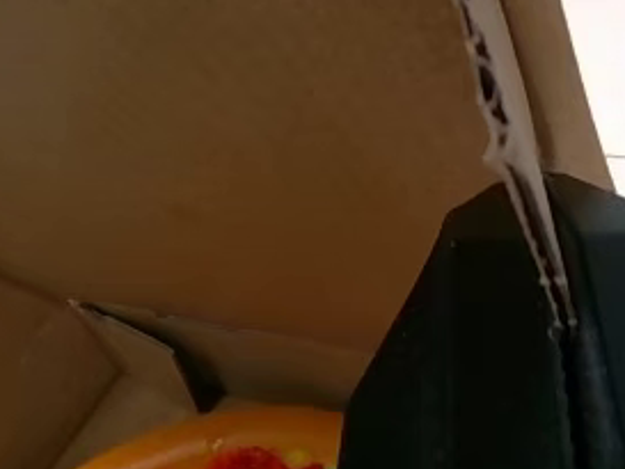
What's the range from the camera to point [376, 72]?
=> 4.0 inches
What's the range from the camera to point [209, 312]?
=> 10.2 inches
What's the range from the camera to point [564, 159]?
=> 3.6 inches
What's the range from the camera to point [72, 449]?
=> 12.0 inches
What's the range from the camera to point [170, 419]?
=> 12.0 inches
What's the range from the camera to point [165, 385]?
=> 11.8 inches
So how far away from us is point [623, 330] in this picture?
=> 2.6 inches
